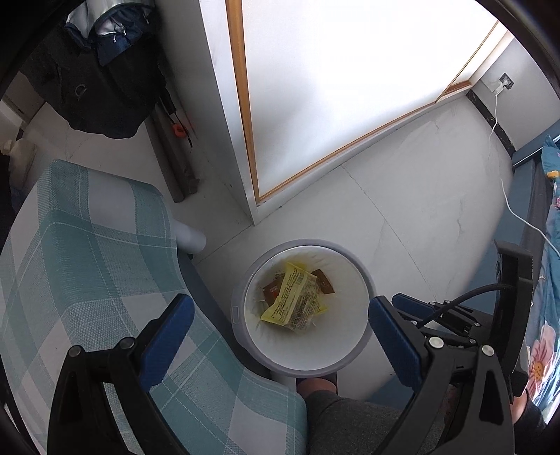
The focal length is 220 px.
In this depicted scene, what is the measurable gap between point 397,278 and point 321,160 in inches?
14.71

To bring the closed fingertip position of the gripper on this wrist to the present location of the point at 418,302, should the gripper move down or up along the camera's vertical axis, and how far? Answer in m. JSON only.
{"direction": "down", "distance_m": 0.033}

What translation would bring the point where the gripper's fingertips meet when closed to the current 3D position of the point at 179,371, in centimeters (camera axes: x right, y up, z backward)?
(-8.1, -7.3, -0.6)

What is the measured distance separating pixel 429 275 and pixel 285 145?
22.33 inches

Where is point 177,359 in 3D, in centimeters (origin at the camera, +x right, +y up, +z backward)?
(-8.6, -10.2, -14.8)

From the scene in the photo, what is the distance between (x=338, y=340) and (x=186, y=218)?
45.4cm

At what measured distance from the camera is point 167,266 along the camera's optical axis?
9.97 inches

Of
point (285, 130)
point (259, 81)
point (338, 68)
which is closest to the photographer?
point (259, 81)

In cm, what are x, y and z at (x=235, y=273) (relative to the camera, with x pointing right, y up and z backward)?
(-10.7, -8.4, -51.0)

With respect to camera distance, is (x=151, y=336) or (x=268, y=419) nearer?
(x=151, y=336)

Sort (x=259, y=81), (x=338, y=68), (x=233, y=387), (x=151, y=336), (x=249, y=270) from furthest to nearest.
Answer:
(x=249, y=270) → (x=233, y=387) → (x=338, y=68) → (x=259, y=81) → (x=151, y=336)

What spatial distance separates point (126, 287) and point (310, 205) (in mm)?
472

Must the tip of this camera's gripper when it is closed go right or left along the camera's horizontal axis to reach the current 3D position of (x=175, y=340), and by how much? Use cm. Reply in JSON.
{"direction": "left", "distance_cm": 4.7}

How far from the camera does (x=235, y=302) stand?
27.6cm

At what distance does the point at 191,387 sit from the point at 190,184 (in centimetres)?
49.5

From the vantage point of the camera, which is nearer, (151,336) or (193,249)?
(151,336)

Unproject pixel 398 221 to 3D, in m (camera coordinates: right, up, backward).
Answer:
(0.344, 0.051, -0.555)

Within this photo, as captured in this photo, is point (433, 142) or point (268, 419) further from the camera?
point (433, 142)

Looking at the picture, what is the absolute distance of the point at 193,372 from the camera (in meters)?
0.155

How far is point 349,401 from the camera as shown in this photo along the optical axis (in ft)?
0.805

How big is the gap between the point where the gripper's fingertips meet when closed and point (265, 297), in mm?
352

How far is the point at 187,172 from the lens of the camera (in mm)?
522

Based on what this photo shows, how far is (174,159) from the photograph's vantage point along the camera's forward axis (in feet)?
1.716

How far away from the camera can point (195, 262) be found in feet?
1.670

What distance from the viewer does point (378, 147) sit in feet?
1.956

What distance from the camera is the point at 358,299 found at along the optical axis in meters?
0.319

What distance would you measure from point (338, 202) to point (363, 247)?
0.136 m
